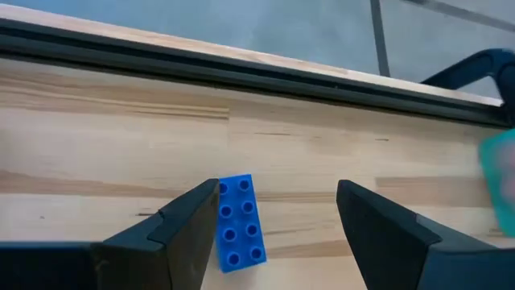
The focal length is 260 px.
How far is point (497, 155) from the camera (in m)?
0.290
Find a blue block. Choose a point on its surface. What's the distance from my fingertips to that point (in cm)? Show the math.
Where the fingertips would meet: at (283, 193), depth ≈ 11.0 cm
Blue block: at (240, 221), depth ≈ 18.6 cm
Forward = object depth − fingertip depth = 18.6 − 11.0 = 7.6 cm
Right of the fingertips ≈ -2.4 cm
Down from the fingertips ≈ 3.4 cm
Distance = √(forward² + right² + down²) = √(7.6² + (-2.4)² + 3.4²) = 8.7 cm
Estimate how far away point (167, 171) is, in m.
0.200
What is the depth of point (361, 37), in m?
1.507
